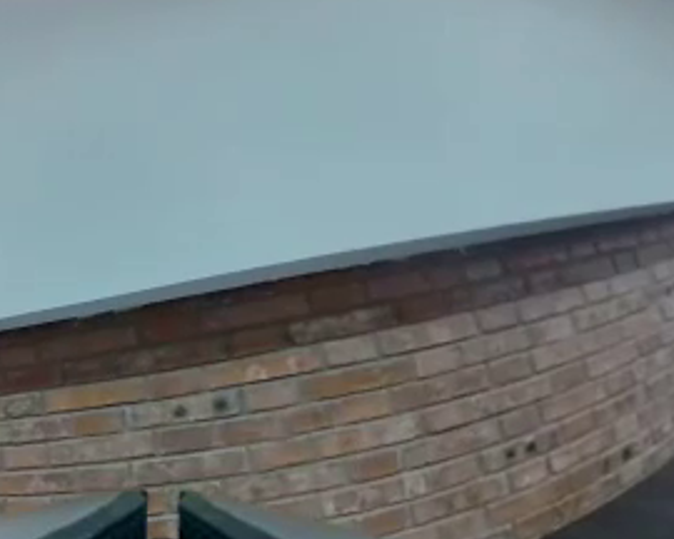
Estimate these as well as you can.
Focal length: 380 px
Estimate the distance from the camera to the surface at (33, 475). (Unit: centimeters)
51.3
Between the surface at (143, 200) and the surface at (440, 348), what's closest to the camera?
surface at (143, 200)
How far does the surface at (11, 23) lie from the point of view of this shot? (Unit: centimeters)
72.8
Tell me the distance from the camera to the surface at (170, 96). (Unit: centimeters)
73.1
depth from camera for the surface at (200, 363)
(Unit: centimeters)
69.2
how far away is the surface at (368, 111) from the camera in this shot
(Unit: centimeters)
82.3
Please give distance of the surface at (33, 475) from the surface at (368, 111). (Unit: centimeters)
104.5
